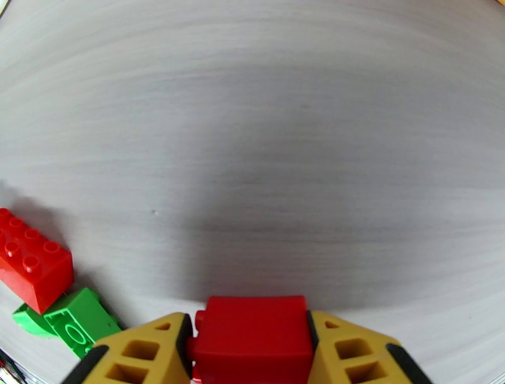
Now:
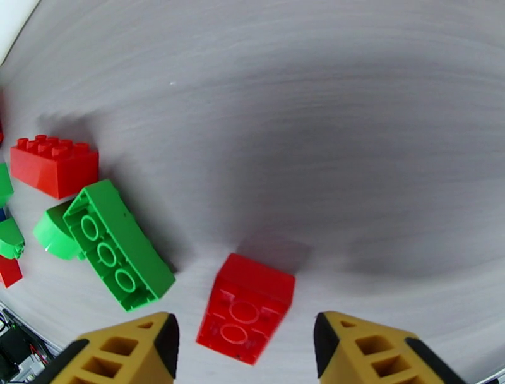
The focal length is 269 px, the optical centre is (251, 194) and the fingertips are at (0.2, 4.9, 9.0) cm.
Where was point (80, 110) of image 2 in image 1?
[44, 200]
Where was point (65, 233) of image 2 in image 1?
[49, 332]
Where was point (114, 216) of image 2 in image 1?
[98, 328]
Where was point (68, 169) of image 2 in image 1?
[44, 285]
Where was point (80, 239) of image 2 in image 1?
[67, 339]
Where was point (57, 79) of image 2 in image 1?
[14, 146]
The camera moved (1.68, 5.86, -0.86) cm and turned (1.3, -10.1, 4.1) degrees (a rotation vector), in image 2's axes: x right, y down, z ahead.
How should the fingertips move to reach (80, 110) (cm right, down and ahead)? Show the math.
Same point in image 1: (44, 200)
Lens distortion: too large to triangulate
Depth by eye ~ 12.0 cm
Right of the camera ~ -9.6 cm
Down from the camera ~ -4.7 cm
Offset = (right, down, depth) - fingertips = (-9.6, -4.7, 12.0) - (0.2, 4.9, 9.0) = (-9.8, -9.6, 3.0) cm
If I closed now, would that point be between the fingertips? no
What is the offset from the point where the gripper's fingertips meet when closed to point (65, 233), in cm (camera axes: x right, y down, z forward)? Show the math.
Same point in image 1: (49, 332)
Lens distortion: too large to triangulate
Depth by eye ~ 11.0 cm
Right of the camera ~ -9.6 cm
Down from the camera ~ 2.0 cm
Offset = (right, down, depth) - fingertips = (-9.6, 2.0, 11.0) - (0.2, 4.9, 9.0) = (-9.8, -2.9, 2.0) cm
If I closed now, would that point be between the fingertips? no
